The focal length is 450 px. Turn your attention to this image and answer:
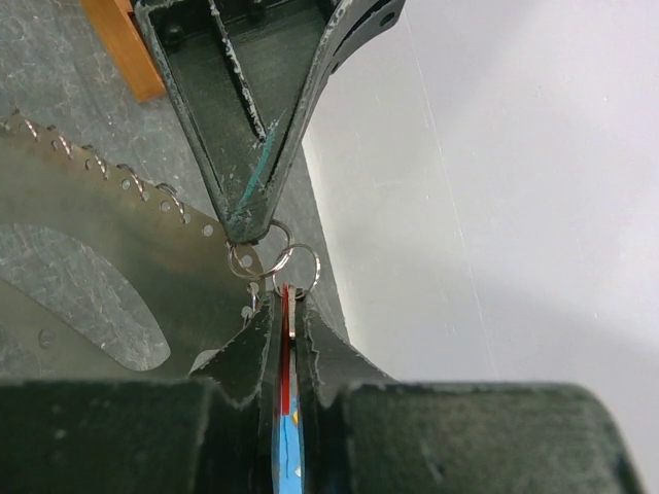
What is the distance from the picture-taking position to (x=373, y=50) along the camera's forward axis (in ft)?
2.574

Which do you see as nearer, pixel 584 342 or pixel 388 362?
pixel 584 342

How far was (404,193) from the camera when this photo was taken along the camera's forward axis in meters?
0.791

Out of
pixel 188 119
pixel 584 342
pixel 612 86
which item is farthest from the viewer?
pixel 584 342

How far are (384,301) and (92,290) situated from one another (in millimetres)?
528

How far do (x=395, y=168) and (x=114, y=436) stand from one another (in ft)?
2.583

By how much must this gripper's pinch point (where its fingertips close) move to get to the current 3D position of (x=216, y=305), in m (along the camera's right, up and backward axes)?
(-0.026, -0.003, -0.004)

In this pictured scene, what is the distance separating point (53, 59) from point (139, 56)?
9.0cm

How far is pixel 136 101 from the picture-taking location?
0.520 meters

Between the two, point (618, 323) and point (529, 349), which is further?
point (529, 349)

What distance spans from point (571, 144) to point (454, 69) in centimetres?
21.1

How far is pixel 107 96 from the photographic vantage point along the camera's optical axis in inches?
19.10

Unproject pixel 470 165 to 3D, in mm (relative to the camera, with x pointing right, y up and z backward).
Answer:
(225, 132, -738)

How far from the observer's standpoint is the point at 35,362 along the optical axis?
36.3 centimetres

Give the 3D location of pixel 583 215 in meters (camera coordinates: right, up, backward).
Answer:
(0.368, 0.046, -0.677)

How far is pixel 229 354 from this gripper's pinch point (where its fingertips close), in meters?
0.061

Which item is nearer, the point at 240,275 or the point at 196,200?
the point at 240,275

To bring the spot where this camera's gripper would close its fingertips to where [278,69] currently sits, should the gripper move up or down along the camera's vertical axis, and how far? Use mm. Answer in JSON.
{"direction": "up", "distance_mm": 78}

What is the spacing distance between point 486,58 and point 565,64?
0.110m

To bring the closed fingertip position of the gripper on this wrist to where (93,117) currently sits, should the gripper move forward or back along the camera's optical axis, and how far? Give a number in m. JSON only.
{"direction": "forward", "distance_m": 0.315}

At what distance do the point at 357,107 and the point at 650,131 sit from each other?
431 mm

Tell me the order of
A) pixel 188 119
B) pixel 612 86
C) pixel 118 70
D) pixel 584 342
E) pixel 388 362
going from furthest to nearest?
pixel 388 362
pixel 584 342
pixel 612 86
pixel 118 70
pixel 188 119

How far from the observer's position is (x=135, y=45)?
48.5cm

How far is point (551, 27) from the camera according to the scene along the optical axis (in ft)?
2.185

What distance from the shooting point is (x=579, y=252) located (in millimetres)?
684

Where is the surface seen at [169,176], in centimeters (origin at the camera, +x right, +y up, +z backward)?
(-20.0, 8.8, -54.0)

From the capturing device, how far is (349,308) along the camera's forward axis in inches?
33.88
